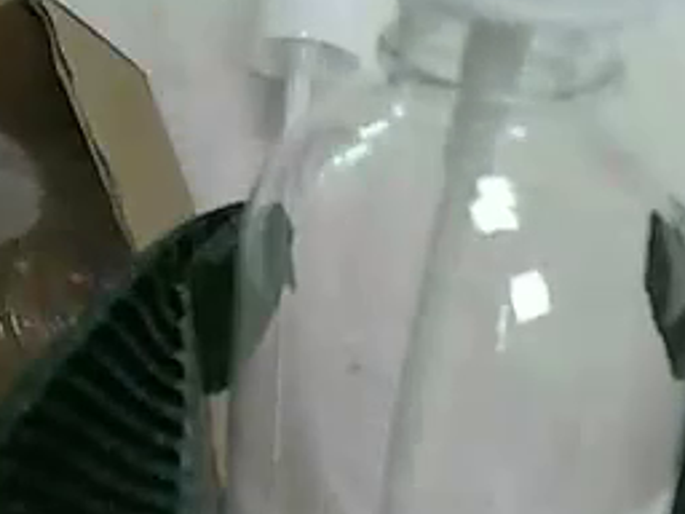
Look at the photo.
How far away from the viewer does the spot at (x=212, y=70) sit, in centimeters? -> About 26.7 centimeters
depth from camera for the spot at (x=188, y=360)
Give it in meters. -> About 0.116 meters
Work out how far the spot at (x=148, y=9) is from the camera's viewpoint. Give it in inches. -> About 10.8 inches
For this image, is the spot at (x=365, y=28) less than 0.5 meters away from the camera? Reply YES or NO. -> YES
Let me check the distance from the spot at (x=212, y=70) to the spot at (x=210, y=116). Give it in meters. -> About 0.011 meters
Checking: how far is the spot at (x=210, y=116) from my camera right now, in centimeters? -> About 26.5 centimeters
